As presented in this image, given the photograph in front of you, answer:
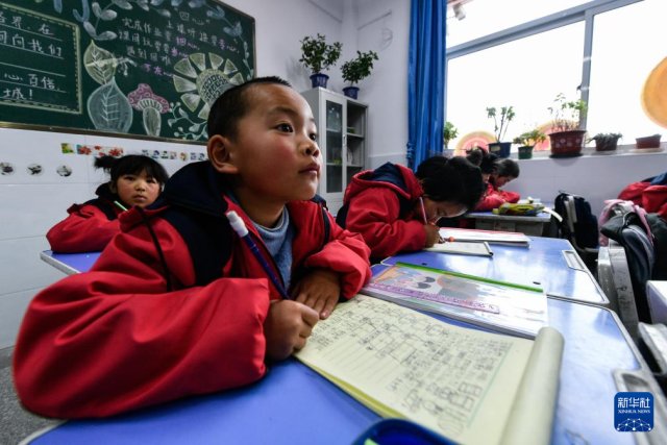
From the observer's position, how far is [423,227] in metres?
1.11

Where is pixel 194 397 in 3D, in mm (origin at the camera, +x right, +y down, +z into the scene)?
(-157, 198, 345)

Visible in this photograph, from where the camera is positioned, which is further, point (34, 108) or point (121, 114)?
point (121, 114)

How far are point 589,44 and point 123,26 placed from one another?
12.3ft

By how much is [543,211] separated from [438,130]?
1428mm

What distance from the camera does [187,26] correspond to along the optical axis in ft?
7.04

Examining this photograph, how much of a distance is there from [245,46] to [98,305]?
270 centimetres

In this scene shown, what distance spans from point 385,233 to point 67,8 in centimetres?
209

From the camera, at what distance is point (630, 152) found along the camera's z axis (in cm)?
260

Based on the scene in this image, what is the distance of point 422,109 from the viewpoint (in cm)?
309

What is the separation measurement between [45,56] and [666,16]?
4362mm

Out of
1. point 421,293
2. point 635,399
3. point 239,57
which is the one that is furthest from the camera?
point 239,57

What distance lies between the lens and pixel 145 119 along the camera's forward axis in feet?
6.43

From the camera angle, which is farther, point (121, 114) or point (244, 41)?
point (244, 41)

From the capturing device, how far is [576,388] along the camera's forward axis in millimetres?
361

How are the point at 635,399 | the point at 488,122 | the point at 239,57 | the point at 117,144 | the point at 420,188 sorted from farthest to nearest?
the point at 488,122
the point at 239,57
the point at 117,144
the point at 420,188
the point at 635,399

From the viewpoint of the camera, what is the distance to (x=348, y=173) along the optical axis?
3508 mm

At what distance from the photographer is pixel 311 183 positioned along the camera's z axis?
2.01ft

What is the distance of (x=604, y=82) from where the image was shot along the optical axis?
9.02ft

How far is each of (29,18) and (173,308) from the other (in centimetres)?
209

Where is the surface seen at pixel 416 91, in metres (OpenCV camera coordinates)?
(0.86, -1.37, 3.18)

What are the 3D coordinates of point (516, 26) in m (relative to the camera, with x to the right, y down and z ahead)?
(1.86, -1.99, 3.09)
